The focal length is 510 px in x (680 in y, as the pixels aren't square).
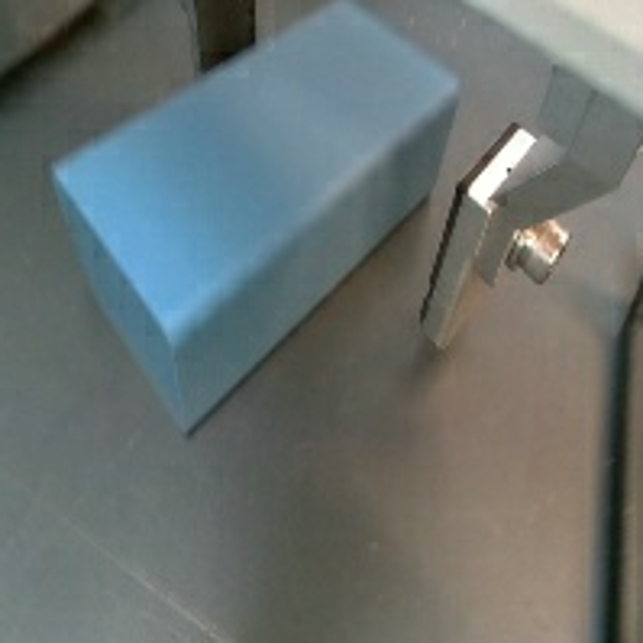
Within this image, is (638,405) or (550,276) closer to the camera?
(638,405)

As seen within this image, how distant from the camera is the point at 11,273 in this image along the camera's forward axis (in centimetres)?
13.5

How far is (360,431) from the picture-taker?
127mm

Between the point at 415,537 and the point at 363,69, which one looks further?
the point at 363,69

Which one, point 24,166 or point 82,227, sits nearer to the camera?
point 82,227

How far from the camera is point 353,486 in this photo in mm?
120

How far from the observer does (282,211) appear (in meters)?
0.11

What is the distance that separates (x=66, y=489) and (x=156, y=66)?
0.12 meters

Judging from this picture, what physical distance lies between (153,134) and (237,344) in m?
0.04

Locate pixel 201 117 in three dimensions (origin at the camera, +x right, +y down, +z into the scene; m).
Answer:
(-0.031, -0.039, 0.126)

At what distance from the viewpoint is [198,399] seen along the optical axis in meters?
0.12

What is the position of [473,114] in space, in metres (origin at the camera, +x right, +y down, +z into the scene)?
(0.057, -0.059, 0.192)

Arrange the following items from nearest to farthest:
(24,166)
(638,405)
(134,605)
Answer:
(134,605) → (638,405) → (24,166)

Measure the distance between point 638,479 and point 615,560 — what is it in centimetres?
1.6

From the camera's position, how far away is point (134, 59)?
0.609 ft

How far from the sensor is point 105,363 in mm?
126

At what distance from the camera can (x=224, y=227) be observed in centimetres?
11.0

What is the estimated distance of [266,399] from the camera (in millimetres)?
128

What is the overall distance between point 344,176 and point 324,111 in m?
0.02

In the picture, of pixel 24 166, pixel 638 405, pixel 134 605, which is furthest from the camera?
pixel 24 166

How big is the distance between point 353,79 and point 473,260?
5.3 centimetres

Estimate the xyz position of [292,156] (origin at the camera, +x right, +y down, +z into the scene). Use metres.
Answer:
(-0.007, -0.031, 0.123)

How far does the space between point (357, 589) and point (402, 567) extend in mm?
11
